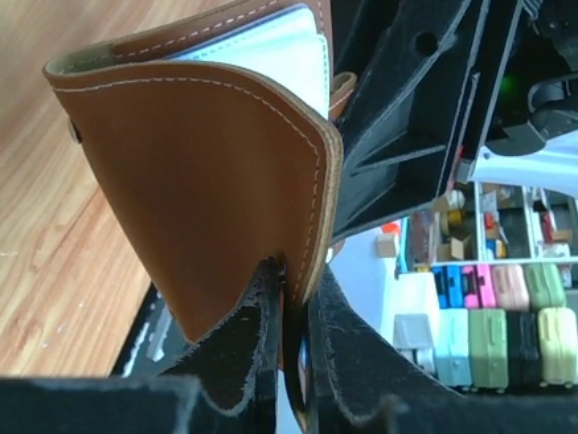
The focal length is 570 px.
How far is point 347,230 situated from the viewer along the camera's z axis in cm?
19.6

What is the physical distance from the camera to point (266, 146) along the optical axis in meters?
0.122

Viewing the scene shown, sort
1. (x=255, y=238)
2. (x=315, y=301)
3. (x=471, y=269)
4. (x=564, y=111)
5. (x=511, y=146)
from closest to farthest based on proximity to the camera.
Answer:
(x=315, y=301) < (x=255, y=238) < (x=564, y=111) < (x=511, y=146) < (x=471, y=269)

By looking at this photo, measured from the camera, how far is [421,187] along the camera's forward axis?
21.6 cm

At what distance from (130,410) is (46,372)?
252mm

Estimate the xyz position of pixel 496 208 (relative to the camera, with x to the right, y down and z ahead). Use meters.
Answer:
(1.678, -0.071, 4.582)

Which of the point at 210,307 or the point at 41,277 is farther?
the point at 41,277

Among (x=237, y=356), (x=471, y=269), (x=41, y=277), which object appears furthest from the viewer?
(x=471, y=269)

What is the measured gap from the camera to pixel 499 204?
460.2 centimetres

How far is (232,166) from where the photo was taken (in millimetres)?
129

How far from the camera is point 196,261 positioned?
15.0cm

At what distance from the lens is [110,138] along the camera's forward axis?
135mm

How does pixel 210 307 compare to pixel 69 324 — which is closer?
pixel 210 307

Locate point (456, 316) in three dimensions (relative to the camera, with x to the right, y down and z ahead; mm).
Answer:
(1230, 730, 4176)

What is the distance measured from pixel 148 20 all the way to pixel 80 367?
0.210 m

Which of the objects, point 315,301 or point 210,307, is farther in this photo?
point 210,307

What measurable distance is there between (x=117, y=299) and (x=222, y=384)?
0.249 meters

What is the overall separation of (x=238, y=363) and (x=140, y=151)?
0.229 feet

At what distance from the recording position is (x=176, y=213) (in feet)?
0.470

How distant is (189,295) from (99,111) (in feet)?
0.181

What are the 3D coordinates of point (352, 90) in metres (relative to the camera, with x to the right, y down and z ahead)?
(0.020, -0.040, 0.181)

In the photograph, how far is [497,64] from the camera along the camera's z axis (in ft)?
0.674
